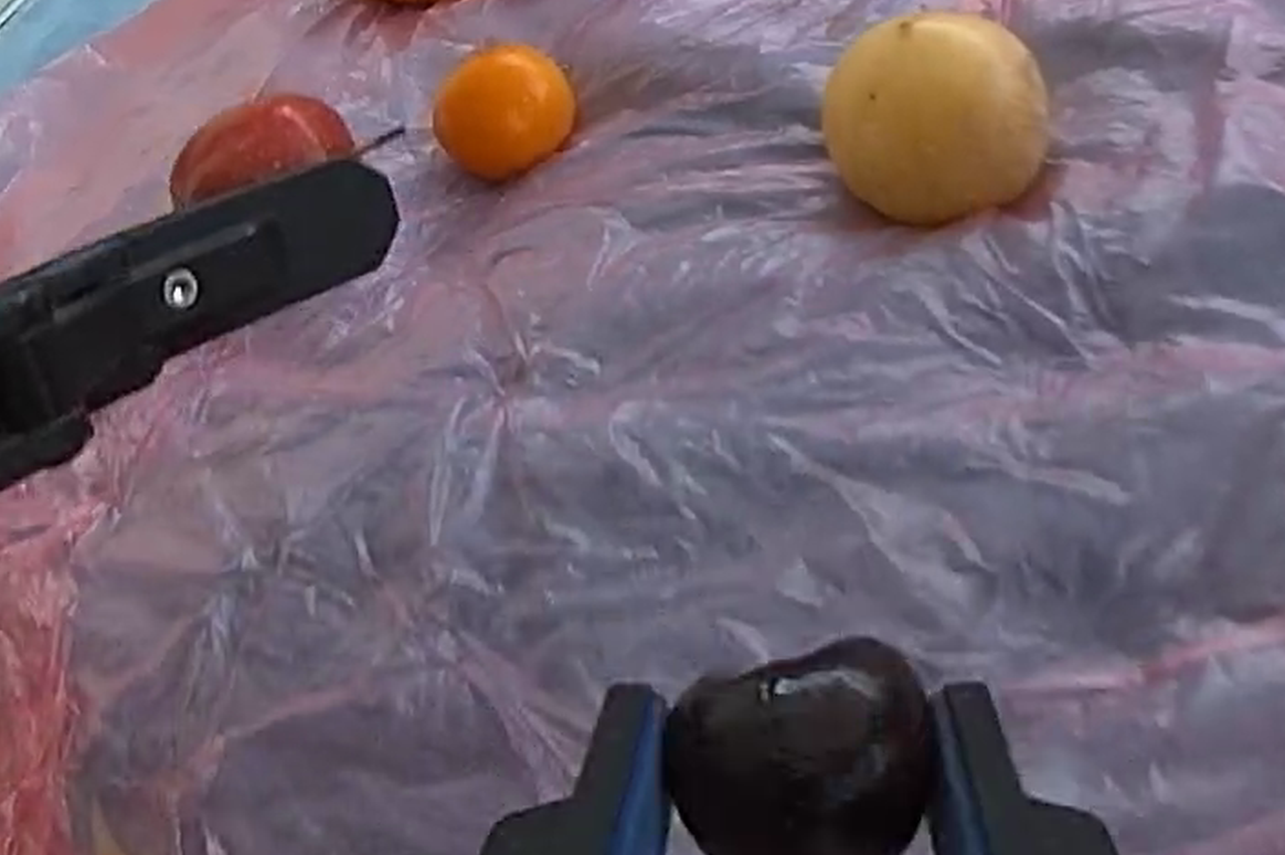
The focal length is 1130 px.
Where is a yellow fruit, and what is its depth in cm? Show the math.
Position in the image: (933, 101)
Edges: (824, 137), (1046, 100)
Apparent size = √((1046 − 824)² + (137 − 100)²) = 225 px
Real size ≈ 4.9 cm
Distance from the camera = focal length × real size / apparent size = 1130 × 4.9 / 225 = 24.6 cm
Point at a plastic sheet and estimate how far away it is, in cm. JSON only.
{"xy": [1216, 446], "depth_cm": 18.7}
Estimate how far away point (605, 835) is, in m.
0.092
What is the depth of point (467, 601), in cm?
20.3
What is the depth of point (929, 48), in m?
0.230
